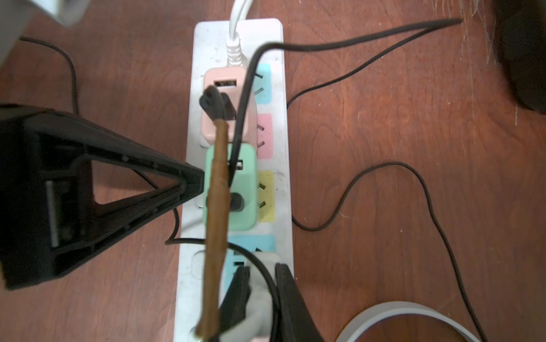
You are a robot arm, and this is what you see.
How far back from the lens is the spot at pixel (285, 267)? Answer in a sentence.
Seen from the camera, the spot at pixel (285, 267) lies at a depth of 9 centimeters.
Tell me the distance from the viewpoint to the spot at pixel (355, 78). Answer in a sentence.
The camera is separated from the spot at pixel (355, 78) by 19 centimeters.
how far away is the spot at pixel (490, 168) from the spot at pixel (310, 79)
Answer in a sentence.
Measured point to point, the spot at pixel (310, 79) and the spot at pixel (490, 168) are 17 centimeters apart.
